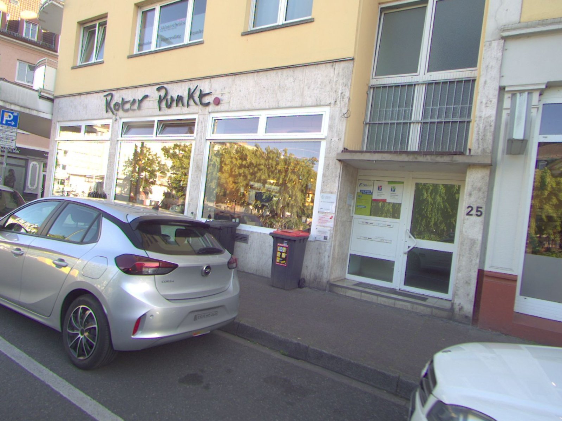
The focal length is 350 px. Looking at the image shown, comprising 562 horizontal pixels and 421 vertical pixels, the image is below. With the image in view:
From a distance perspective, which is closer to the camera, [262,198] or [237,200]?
[237,200]

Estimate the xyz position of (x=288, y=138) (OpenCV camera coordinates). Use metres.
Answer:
(0.17, -1.44, 7.23)

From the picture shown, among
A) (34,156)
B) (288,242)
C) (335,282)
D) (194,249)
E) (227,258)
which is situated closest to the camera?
(194,249)

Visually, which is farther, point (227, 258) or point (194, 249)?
point (227, 258)

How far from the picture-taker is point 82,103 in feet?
38.0

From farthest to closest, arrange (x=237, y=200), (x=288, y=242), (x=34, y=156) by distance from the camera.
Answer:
(x=34, y=156) > (x=237, y=200) > (x=288, y=242)

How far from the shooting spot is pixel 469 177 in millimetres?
6158

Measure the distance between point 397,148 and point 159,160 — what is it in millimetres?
16909

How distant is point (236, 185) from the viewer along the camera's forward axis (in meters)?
15.2

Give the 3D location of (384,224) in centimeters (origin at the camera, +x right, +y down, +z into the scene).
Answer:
(209, 27, 697)

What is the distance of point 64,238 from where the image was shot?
354 centimetres

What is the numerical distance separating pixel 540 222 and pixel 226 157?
37.5 feet

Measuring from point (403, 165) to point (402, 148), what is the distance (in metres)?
0.80

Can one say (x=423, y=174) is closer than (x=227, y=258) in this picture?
No

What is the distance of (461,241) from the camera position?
621 centimetres

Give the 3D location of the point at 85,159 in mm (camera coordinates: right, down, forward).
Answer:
(-7399, -1843, 13353)

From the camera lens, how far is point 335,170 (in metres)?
6.66

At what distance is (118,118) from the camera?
10472 millimetres

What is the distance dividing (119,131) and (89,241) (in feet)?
26.7

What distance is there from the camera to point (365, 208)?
7.19 metres

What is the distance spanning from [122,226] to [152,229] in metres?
0.26

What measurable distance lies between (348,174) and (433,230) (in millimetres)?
1907

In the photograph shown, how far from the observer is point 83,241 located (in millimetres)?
3287
